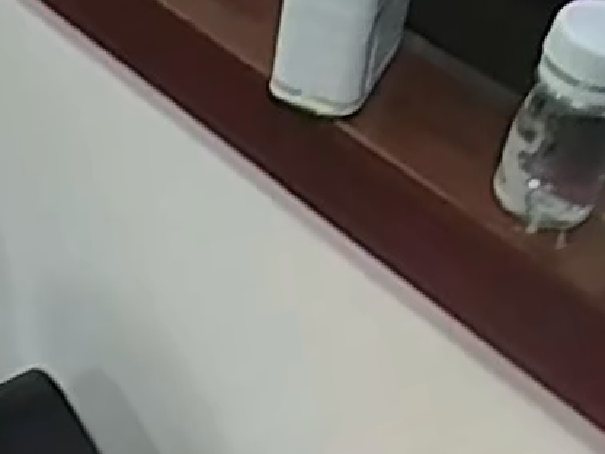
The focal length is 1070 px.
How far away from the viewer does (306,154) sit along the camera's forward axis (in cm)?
44.0

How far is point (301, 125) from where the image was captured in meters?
0.433

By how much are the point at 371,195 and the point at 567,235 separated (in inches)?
2.98

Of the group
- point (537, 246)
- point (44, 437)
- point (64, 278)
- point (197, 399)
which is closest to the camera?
point (537, 246)

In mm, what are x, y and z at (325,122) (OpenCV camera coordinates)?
(9, -41, 421)

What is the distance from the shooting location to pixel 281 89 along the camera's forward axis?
420 mm

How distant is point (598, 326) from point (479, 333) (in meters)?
0.057

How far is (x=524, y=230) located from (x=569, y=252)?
17mm

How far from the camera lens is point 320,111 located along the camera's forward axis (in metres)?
0.416

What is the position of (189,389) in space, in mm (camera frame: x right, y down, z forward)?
(-66, 95, 623)

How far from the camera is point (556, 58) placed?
13.92 inches

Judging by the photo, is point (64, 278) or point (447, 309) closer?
point (447, 309)

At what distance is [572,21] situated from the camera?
1.144ft

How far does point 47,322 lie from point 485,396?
0.385 meters

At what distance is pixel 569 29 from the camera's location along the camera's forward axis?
34.8 centimetres

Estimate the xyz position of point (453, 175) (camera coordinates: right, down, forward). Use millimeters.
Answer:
(55, -19, 404)

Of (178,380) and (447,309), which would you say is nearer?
(447,309)

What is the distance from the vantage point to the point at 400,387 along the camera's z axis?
1.537ft

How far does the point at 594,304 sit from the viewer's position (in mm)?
361

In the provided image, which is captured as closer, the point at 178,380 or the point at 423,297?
the point at 423,297

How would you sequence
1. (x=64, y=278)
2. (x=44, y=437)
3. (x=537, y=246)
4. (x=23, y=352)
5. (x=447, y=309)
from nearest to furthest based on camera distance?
(x=537, y=246), (x=447, y=309), (x=44, y=437), (x=64, y=278), (x=23, y=352)

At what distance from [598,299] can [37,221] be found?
42.1 centimetres

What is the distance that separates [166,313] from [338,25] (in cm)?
26.5
